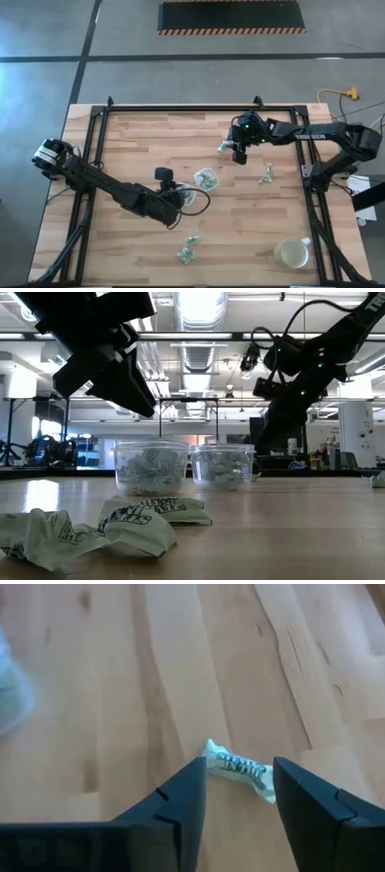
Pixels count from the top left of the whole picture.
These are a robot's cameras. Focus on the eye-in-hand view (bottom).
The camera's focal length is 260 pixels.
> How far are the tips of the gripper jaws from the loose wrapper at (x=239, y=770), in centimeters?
approx 5.6 centimetres
